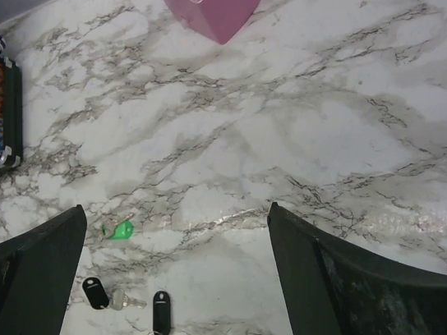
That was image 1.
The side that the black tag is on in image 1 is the left.
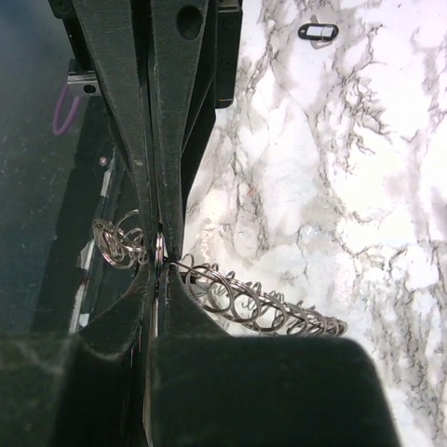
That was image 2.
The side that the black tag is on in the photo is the right.
